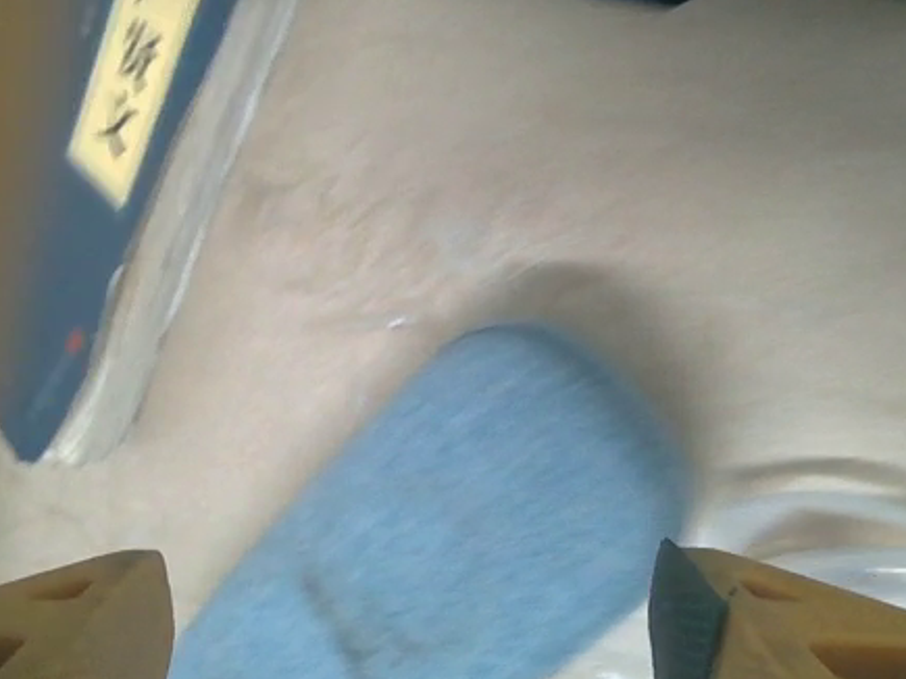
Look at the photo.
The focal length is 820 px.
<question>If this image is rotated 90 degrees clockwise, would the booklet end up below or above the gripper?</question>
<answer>above</answer>
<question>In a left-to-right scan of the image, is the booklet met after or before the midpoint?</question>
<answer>before</answer>
